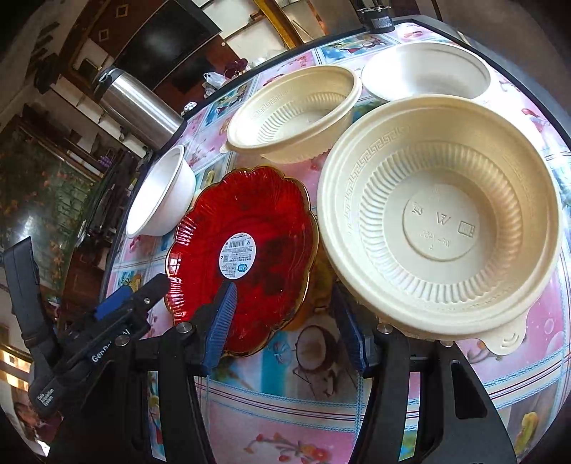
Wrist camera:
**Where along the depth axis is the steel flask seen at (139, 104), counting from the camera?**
39.6 cm.

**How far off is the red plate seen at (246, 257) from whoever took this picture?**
19.0 cm.

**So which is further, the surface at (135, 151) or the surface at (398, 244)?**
The surface at (135, 151).

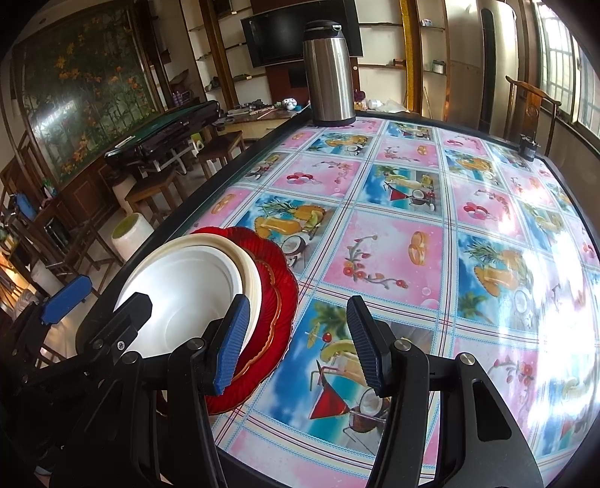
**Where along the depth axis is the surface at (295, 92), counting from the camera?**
223.2 cm.

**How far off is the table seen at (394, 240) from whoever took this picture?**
26.4 cm.

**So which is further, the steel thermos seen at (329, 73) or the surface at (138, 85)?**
The surface at (138, 85).

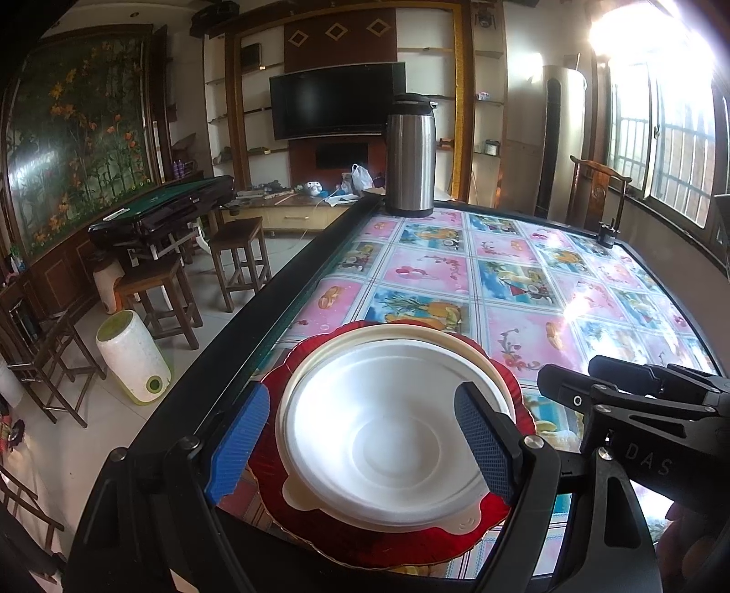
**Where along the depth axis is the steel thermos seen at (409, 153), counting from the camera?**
57.7 cm.

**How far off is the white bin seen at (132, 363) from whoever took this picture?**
93.0 cm.

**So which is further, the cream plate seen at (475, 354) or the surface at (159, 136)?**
The surface at (159, 136).

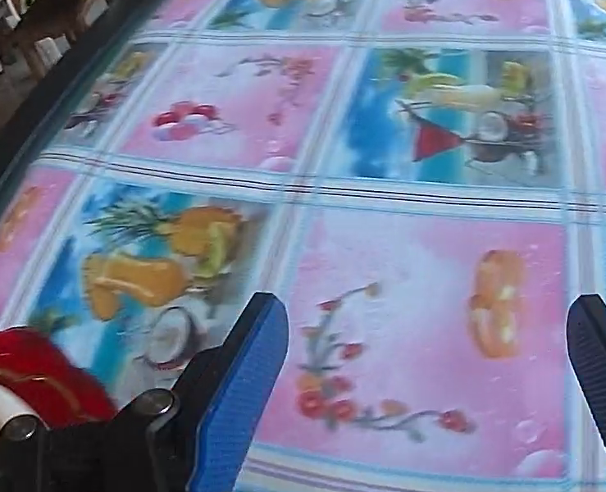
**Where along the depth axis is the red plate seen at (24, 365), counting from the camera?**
19.0 cm.

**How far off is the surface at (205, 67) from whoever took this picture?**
36.4 cm.

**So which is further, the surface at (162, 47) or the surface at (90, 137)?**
The surface at (162, 47).

